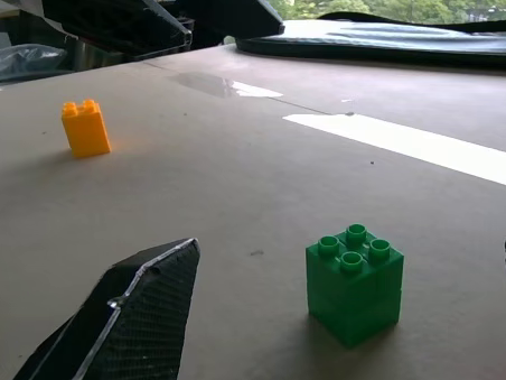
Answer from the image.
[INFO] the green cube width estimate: 42 millimetres
